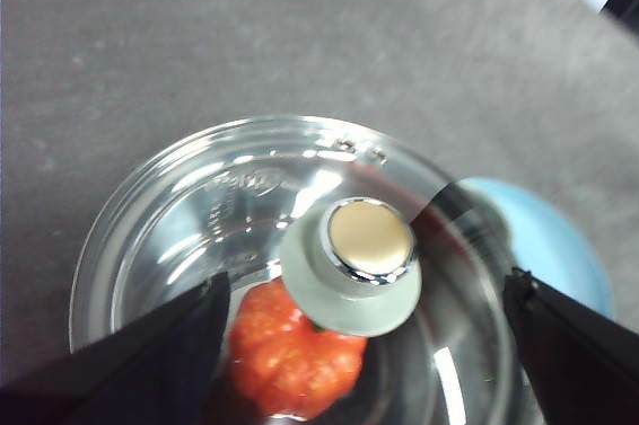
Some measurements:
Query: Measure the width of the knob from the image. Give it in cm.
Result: About 4.3 centimeters.
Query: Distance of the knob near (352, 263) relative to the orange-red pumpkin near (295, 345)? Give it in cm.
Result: About 8.0 centimeters.
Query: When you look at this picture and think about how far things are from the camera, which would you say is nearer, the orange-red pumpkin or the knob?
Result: The knob.
